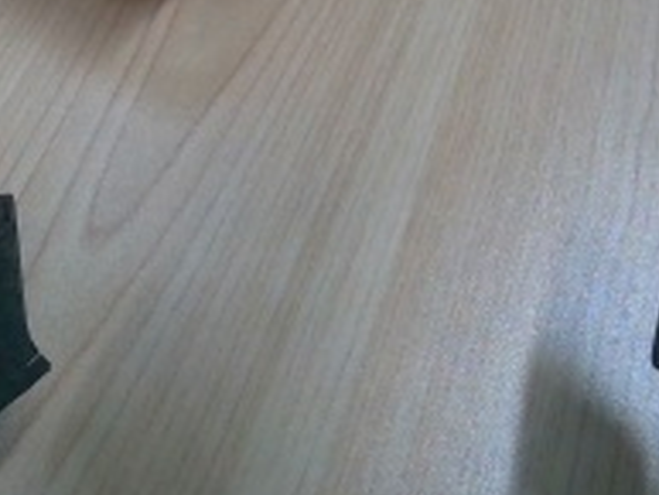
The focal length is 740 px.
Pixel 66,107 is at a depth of 13.1 centimeters.
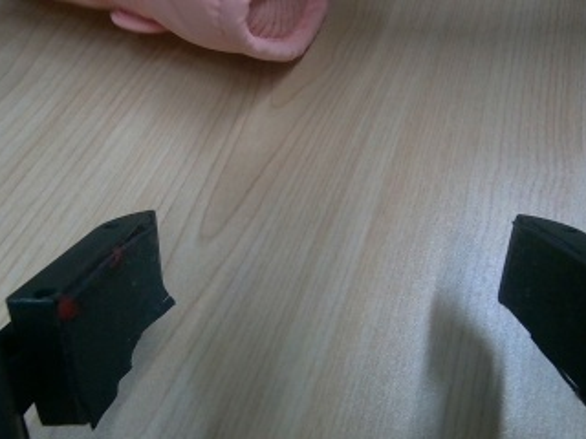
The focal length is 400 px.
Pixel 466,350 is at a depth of 10.5 centimeters.
